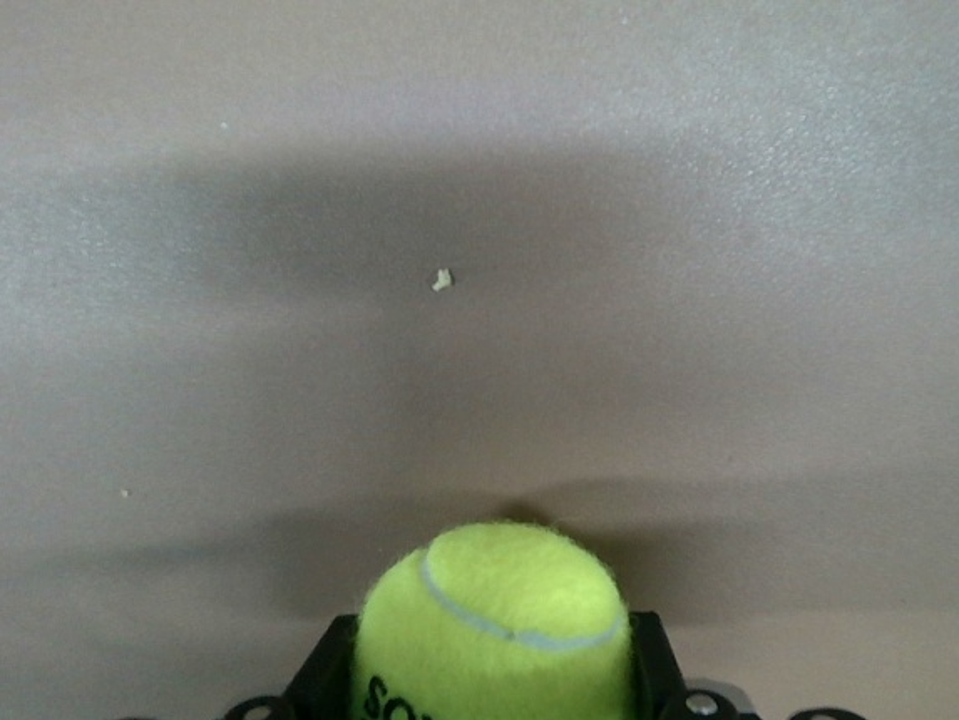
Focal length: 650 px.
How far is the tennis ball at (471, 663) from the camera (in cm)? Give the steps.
Real span ≈ 5.5 cm
Edges: (355, 663), (630, 663)
Span in the image = 630 - 355 = 275 px
Distance from the camera = focal length × real span / span in the image = 650 × 5.5 / 275 = 13.0 cm
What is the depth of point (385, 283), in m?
0.154
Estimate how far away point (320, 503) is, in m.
0.173
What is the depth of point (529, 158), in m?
0.144
